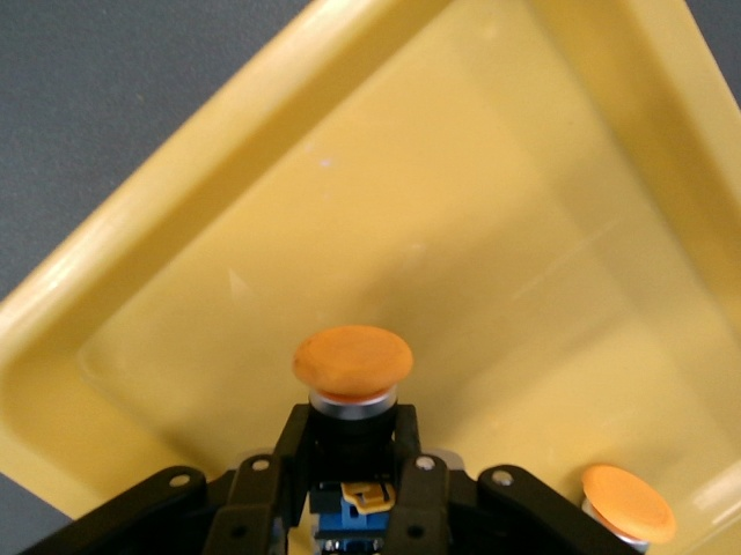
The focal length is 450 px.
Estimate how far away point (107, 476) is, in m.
0.164
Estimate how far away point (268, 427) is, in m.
0.191
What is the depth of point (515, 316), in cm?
18.7
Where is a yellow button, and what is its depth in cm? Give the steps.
Location: (351, 370)
Endpoints: (293, 363), (413, 363)
Span in the image = 413 - 293 = 120 px
Physical span ≈ 3.8 cm
Distance = focal length × physical span / span in the image = 450 × 3.8 / 120 = 14.2 cm
